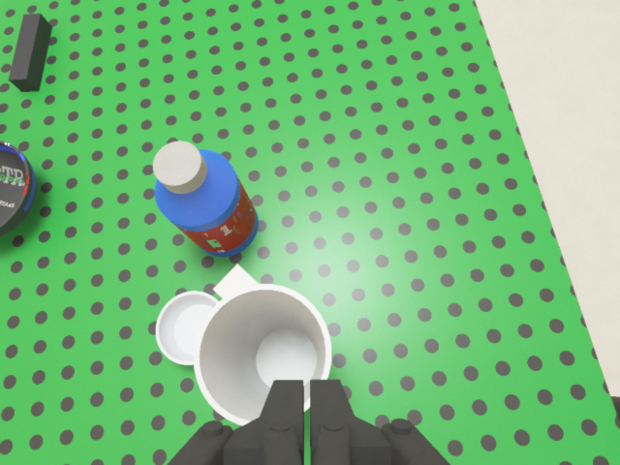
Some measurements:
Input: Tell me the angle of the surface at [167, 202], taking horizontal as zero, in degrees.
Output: approx. 56°
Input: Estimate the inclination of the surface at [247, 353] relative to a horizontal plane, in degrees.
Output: approx. 84°
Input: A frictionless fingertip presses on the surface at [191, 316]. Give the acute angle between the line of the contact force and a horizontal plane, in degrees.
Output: approx. 90°
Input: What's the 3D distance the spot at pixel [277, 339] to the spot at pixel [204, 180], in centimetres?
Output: approx. 13.8 centimeters
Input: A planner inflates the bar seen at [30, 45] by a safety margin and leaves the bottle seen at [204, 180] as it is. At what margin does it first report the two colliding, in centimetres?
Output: approx. 21.4 centimeters
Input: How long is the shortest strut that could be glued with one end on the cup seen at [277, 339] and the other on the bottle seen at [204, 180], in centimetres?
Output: approx. 6.1 centimeters
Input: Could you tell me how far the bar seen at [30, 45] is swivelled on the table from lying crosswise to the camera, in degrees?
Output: approx. 89°
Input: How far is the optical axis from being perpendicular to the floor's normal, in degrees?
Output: approx. 72°
